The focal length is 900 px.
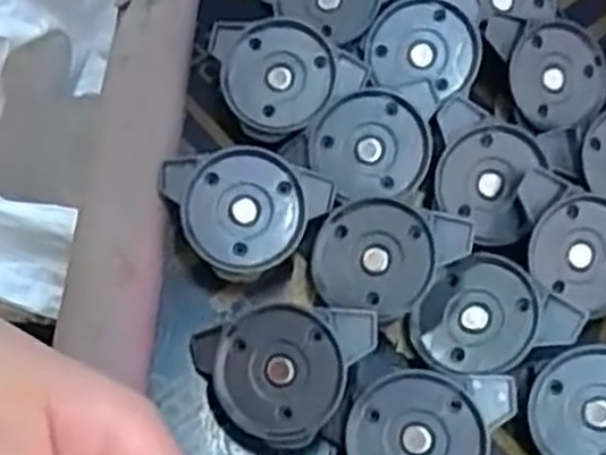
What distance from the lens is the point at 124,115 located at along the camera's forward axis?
0.347 metres

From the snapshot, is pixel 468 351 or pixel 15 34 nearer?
pixel 468 351

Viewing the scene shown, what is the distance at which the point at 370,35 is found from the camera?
356mm

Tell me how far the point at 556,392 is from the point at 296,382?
0.085 metres

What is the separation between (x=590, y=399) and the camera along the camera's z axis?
296 millimetres

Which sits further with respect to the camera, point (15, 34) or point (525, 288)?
point (15, 34)

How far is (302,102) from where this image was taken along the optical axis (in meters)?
0.342

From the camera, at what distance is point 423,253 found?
0.308 meters

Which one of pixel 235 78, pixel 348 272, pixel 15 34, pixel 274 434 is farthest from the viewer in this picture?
pixel 15 34

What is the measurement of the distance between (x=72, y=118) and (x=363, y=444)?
0.593m

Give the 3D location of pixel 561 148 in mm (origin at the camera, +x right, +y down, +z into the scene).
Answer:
(94, -29, 341)

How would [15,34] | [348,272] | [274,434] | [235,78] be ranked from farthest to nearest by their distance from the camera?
[15,34], [235,78], [348,272], [274,434]

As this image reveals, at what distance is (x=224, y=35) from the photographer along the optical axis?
35.3cm

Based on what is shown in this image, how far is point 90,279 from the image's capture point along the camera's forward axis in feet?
1.015

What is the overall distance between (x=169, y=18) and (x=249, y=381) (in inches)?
6.14

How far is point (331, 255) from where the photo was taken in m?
0.316

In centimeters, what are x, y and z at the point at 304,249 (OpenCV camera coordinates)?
(0.0, 0.8, 32.7)

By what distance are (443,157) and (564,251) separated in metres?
0.053

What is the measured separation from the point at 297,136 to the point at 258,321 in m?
0.081

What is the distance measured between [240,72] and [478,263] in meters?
0.115

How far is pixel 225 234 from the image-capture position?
1.022ft

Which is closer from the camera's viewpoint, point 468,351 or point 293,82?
point 468,351

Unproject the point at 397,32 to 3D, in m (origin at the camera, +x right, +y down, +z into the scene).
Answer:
(0.036, -0.075, 0.357)
